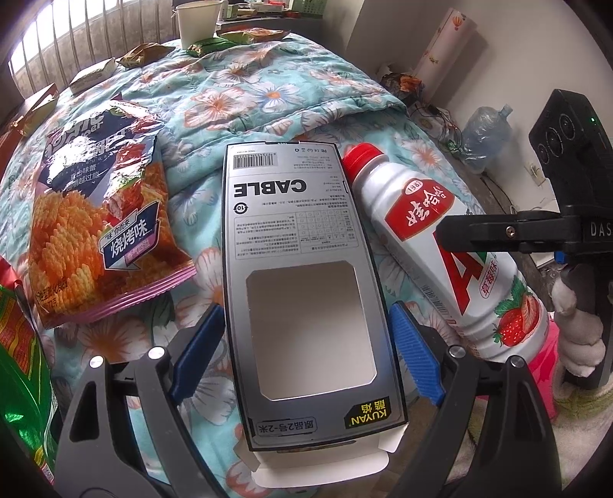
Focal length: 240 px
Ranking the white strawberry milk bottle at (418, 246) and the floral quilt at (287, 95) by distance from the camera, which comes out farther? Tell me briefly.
I think the floral quilt.
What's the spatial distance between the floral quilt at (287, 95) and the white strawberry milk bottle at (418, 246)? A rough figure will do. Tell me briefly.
About 185mm, straight-line.
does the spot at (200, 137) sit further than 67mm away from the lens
yes
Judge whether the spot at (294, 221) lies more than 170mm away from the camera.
no
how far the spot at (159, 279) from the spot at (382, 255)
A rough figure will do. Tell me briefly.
They're about 147mm apart.
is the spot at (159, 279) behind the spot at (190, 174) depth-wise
no
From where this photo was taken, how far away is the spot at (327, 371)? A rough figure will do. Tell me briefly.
Maybe 97mm.
